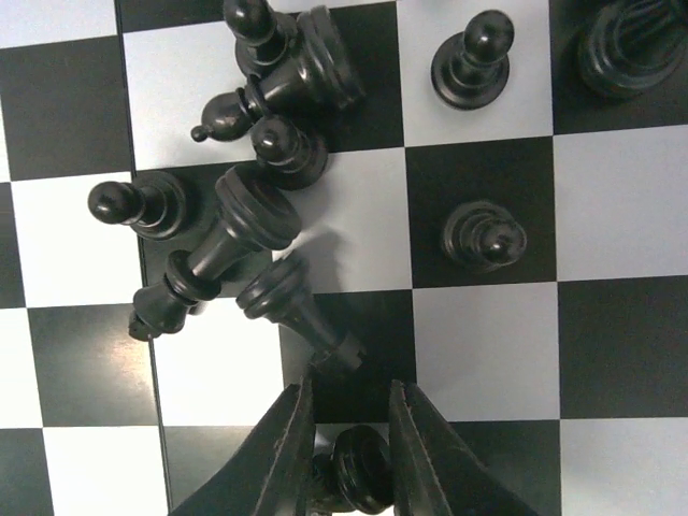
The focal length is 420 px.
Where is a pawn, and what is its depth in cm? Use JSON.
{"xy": [469, 74], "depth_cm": 8.1}
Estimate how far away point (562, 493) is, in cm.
9.6
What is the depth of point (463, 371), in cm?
9.6
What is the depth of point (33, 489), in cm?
11.0
